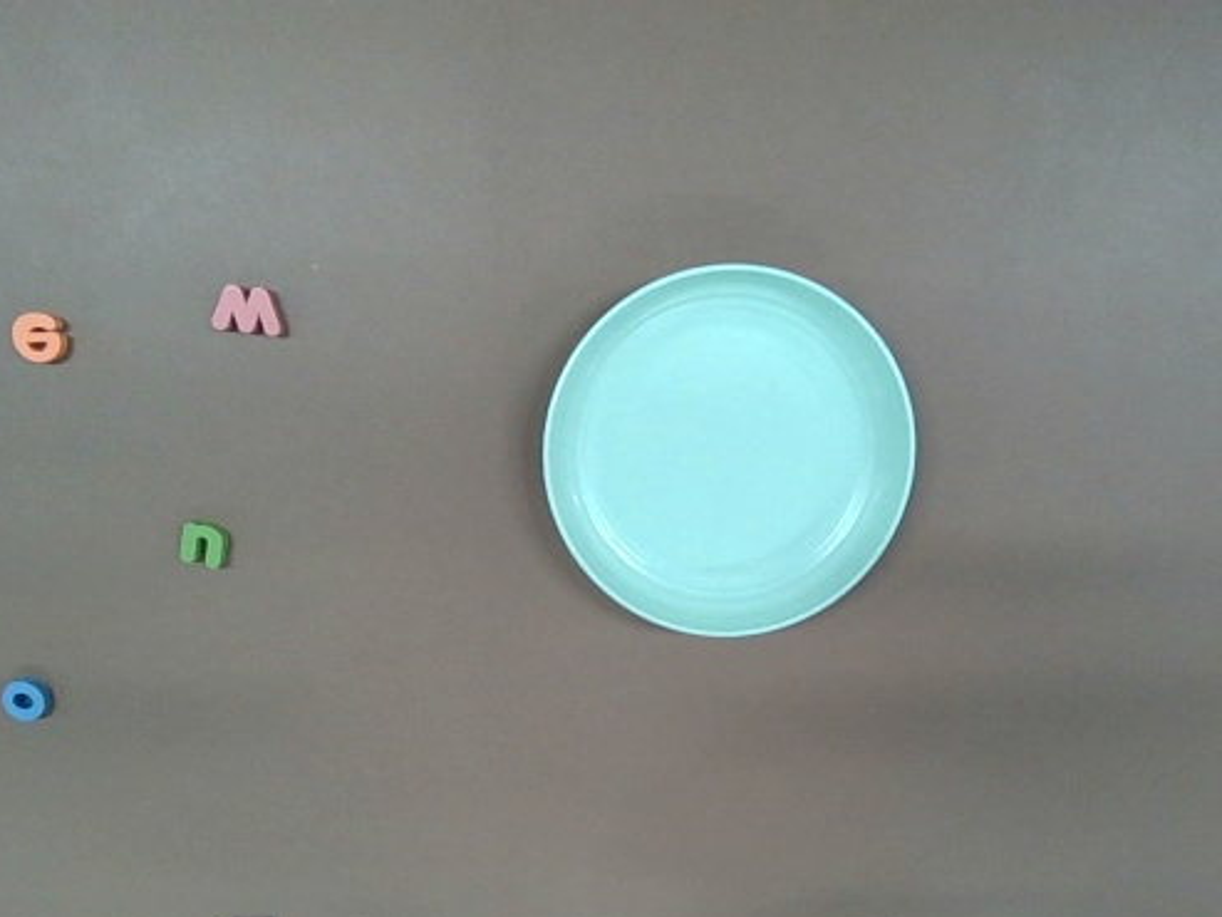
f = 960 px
Measure the width of the blue plate from the image. (Unit: cm) A rough figure will do. -> It measures about 20 centimetres.
Checking: how far is the blue plate from my camera right now? (Unit: cm) A rough figure will do. -> Roughly 53 centimetres from the viewpoint.
